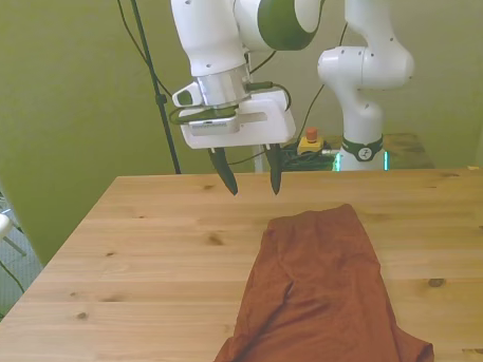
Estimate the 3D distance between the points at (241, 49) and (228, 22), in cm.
5.9
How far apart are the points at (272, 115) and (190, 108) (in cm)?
14.2
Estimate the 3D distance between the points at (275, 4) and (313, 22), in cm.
6.4
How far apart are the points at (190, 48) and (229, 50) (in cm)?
5.6
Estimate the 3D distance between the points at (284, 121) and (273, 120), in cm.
1.8
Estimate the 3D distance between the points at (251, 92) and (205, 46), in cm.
9.4
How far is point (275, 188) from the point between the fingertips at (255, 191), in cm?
5.0
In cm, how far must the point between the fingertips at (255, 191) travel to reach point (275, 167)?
7.3
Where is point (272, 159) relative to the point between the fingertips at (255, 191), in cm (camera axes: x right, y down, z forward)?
3.5, -5.1, -6.4
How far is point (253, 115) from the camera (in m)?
0.656
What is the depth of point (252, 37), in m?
0.630
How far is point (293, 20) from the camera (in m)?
0.586
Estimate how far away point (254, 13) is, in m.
0.604
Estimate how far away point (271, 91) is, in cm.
63.6
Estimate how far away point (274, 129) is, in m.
0.652
